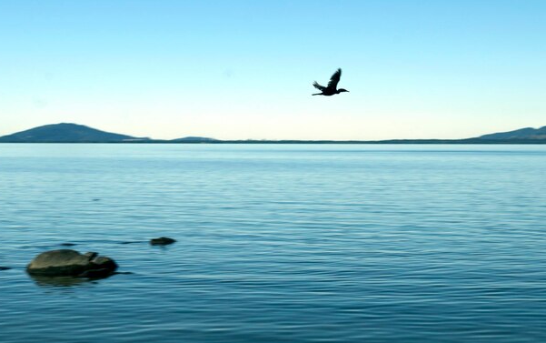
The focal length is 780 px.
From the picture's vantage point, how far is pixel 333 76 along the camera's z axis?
123ft

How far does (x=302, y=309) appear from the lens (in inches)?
1067

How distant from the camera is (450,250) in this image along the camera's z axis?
4145 centimetres

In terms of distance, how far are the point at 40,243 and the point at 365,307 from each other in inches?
976

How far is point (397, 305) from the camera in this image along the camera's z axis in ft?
91.1

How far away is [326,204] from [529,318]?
153ft

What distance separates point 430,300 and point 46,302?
1412 cm

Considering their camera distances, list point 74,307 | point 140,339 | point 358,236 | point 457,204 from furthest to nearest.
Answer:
point 457,204 → point 358,236 → point 74,307 → point 140,339

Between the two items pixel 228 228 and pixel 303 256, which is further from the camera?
pixel 228 228

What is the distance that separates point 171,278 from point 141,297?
4.08 m

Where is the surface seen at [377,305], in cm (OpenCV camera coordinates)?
(373, 477, 2785)

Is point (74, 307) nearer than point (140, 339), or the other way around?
point (140, 339)

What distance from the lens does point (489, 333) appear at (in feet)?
78.9

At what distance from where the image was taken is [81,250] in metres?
43.0

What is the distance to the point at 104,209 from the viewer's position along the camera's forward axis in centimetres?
6722

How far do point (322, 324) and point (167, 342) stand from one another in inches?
202

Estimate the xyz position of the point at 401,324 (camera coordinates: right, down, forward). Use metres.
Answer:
(4.12, 4.91, 25.12)

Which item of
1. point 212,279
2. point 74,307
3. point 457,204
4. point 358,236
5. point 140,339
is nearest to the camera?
point 140,339

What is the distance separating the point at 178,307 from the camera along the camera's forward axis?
27.8 m

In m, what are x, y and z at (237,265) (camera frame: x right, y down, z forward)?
(-1.68, 4.43, 36.90)

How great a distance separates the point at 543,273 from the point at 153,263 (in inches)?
704

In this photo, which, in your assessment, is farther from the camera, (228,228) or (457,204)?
(457,204)

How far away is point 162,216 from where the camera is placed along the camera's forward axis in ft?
205
